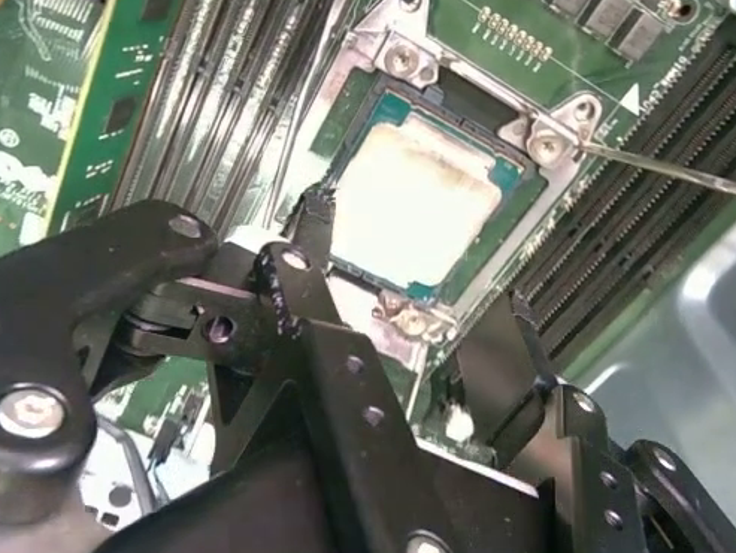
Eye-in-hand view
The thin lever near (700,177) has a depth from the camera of 12.2 centimetres.
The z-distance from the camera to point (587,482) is 8.8 centimetres.
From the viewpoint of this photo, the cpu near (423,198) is 17.0 centimetres away.
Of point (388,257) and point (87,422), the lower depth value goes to point (87,422).
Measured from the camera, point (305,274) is 11.1 centimetres away.
